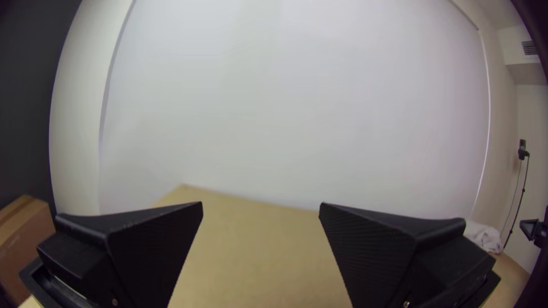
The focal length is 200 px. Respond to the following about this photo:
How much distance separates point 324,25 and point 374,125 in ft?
1.163

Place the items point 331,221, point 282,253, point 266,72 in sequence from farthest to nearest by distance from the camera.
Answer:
point 266,72 > point 282,253 > point 331,221

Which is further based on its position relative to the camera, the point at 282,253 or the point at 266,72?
the point at 266,72

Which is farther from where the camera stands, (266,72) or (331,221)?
(266,72)

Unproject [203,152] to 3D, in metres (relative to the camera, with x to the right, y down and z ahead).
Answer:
(-0.169, -0.013, 0.560)

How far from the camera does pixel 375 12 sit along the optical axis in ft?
1.564

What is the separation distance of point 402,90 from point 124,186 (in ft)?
3.388

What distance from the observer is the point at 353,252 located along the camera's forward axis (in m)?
0.070

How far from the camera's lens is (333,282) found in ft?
0.843

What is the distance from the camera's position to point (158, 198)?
58.4 cm

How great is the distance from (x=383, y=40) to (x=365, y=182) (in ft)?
1.645

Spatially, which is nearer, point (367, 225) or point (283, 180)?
point (367, 225)

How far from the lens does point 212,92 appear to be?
1.757 ft

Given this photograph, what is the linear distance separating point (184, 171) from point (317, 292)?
487mm

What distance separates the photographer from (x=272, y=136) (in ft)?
1.813

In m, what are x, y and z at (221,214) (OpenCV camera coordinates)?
(-0.093, 0.136, 0.441)

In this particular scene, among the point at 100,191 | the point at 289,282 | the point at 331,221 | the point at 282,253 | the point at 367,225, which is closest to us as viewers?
the point at 367,225

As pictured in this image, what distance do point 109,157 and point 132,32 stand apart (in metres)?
0.479

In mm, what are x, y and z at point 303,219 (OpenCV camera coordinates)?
(110, 167, 493)

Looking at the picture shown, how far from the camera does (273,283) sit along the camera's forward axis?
246mm

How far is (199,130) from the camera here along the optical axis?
21.72 inches

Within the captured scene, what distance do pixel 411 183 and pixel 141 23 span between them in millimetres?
1157

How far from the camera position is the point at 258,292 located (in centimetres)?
22.4
